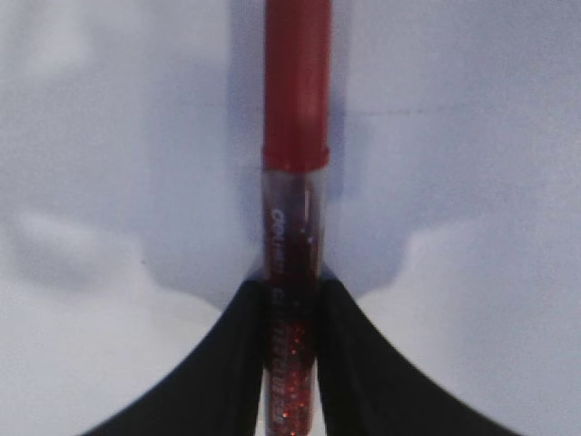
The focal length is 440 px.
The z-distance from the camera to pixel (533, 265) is 12 centimeters.
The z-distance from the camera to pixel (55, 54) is 9 centimeters.
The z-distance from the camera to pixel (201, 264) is 12 centimeters.
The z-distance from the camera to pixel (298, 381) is 11 centimeters.
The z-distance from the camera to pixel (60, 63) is 9 centimeters.
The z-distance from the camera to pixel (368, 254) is 11 centimeters.
